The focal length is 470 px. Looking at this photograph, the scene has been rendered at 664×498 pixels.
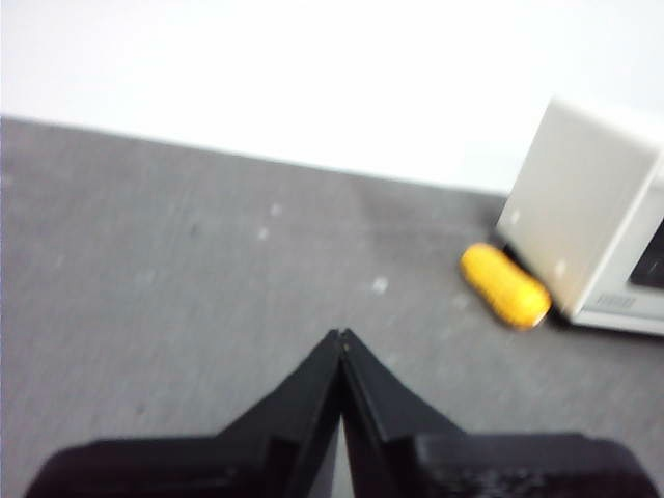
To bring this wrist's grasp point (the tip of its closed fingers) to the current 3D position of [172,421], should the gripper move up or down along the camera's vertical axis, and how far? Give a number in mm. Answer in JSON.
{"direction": "down", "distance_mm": 81}

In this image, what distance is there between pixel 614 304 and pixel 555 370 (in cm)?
10.0

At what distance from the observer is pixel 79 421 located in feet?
0.947

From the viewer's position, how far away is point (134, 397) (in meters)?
0.312

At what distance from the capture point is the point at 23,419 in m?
0.281

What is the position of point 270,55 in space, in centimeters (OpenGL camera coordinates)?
(-10.1, 28.2, -68.6)

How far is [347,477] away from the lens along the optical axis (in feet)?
0.967

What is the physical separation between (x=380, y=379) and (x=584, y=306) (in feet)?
1.434

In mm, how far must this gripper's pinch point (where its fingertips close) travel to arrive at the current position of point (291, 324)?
296

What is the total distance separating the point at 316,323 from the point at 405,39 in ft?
1.603

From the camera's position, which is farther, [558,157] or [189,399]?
[558,157]

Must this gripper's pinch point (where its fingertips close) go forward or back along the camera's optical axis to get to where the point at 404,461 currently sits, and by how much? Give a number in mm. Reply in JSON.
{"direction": "back", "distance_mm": 66}

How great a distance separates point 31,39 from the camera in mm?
620

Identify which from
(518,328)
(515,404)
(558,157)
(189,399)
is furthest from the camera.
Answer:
(558,157)

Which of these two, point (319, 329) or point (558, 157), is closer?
point (319, 329)

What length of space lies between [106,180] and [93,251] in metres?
0.167

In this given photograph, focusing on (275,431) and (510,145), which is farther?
(510,145)

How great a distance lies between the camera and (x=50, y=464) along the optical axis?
5.5cm

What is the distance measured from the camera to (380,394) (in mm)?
91

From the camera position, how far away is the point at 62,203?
50.4 cm

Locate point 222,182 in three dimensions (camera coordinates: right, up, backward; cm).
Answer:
(-16.1, 9.3, -64.6)

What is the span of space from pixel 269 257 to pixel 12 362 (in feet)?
0.803

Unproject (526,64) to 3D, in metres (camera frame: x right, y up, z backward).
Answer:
(0.296, 0.294, -0.752)

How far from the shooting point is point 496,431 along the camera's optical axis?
357 millimetres

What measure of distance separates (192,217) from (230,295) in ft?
0.499

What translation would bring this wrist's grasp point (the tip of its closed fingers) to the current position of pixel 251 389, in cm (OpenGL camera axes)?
(-6.5, -7.1, -21.7)

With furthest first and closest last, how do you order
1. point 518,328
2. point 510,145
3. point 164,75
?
point 510,145 → point 164,75 → point 518,328
